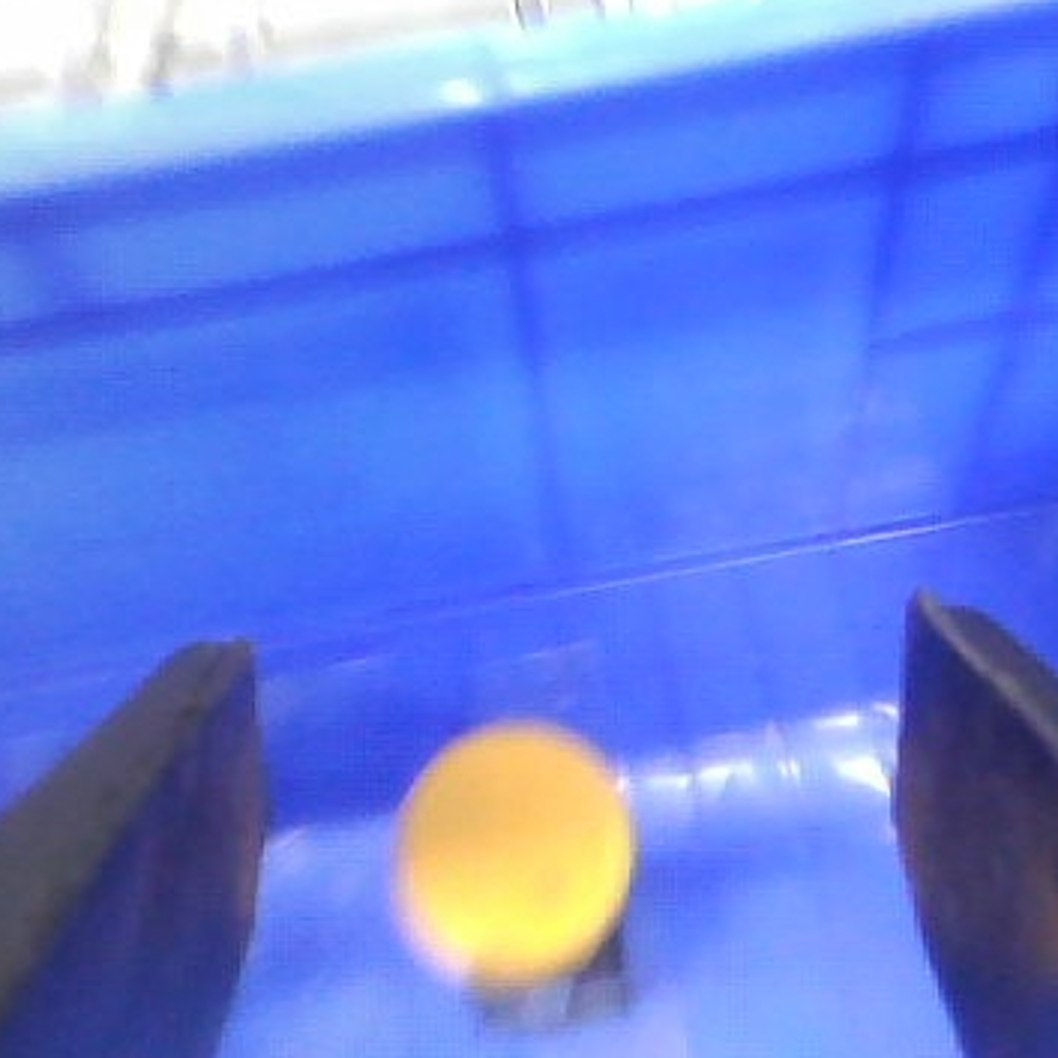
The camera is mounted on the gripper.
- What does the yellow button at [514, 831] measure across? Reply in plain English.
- 38 millimeters
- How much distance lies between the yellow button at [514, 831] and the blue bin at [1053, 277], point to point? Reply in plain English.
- Somewhere around 141 millimeters.
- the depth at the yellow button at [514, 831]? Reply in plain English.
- It's 239 millimeters away.
